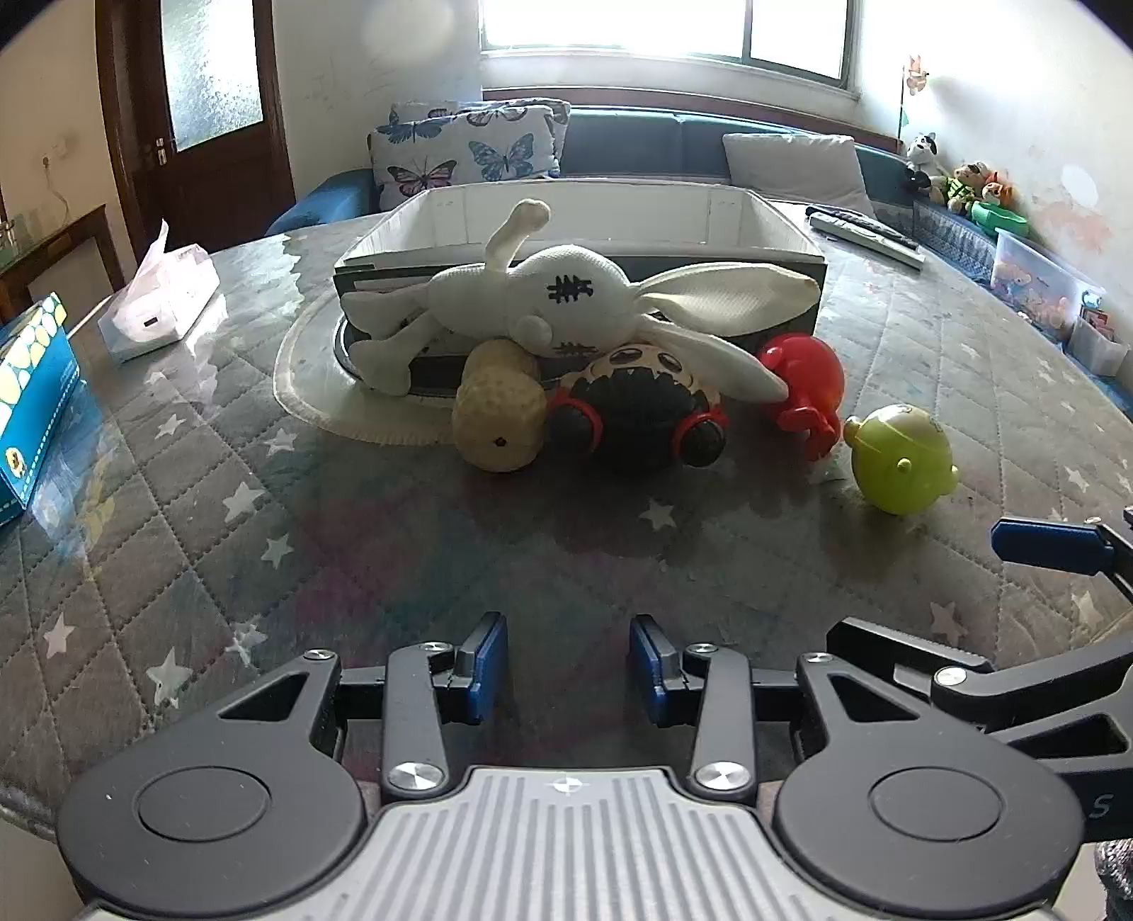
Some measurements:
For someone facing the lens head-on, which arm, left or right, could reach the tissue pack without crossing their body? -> Right
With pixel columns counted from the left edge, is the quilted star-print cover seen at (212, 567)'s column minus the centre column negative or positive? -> Negative
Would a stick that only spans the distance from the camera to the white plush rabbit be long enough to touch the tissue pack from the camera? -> No
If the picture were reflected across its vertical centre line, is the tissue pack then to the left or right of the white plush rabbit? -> Right
